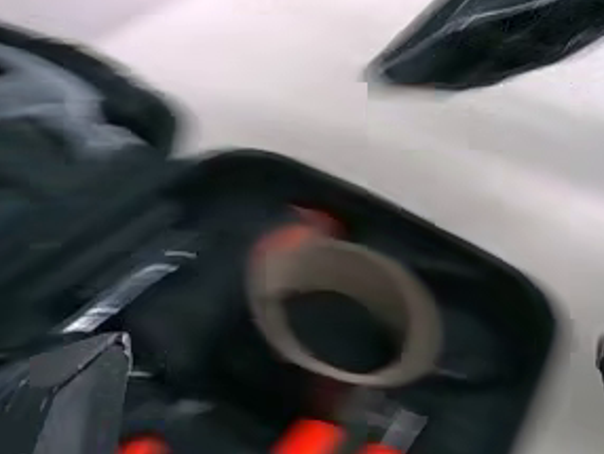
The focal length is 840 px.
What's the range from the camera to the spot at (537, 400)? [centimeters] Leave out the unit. 23.0
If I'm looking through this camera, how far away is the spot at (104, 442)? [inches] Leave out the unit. 3.7
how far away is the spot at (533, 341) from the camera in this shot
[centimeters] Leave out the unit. 25.5
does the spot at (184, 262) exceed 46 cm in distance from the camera No.
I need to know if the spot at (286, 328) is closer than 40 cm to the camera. Yes.
